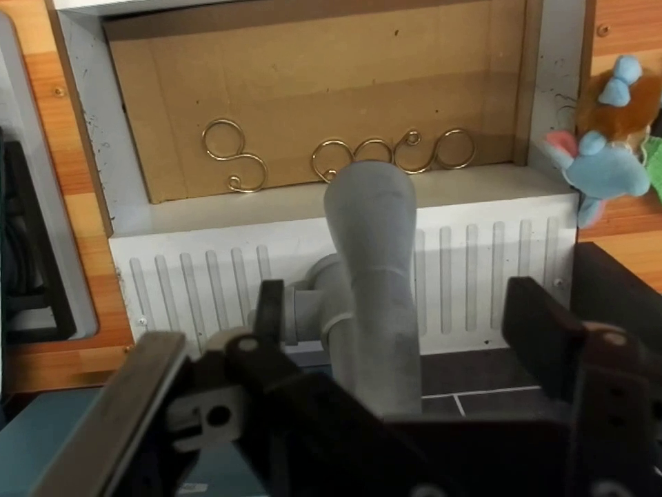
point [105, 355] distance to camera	35 cm.
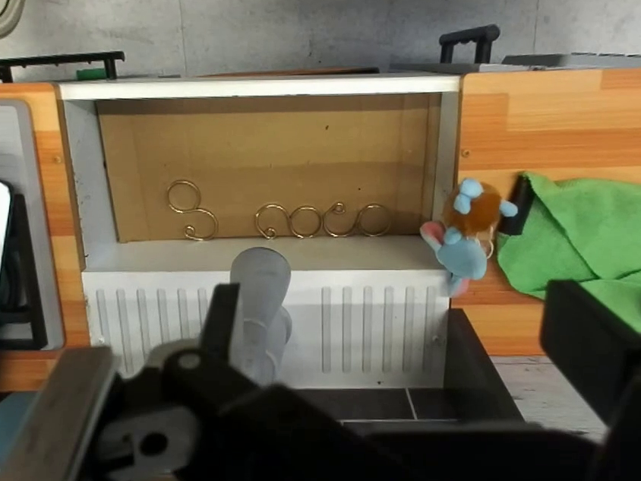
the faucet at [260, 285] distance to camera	30 cm.
